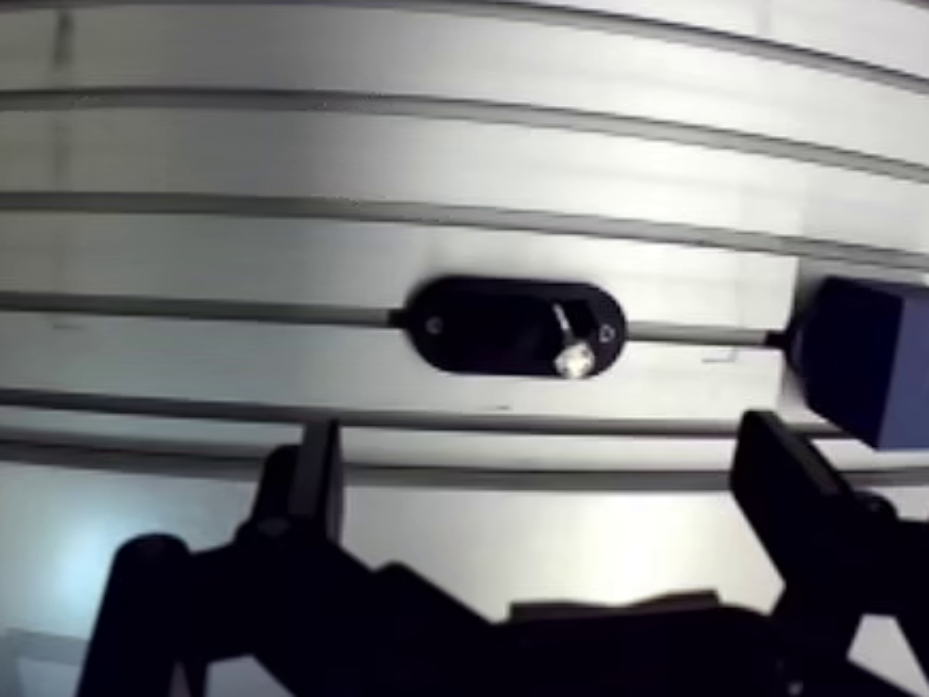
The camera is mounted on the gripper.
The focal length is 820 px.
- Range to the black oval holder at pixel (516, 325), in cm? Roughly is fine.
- approximately 37 cm
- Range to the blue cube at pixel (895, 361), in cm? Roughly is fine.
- approximately 33 cm
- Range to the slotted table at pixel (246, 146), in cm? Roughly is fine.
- approximately 36 cm
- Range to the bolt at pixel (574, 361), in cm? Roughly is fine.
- approximately 37 cm
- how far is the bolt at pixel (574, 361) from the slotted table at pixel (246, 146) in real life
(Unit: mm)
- approximately 180 mm
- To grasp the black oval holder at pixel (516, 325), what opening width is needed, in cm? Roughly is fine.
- approximately 4 cm
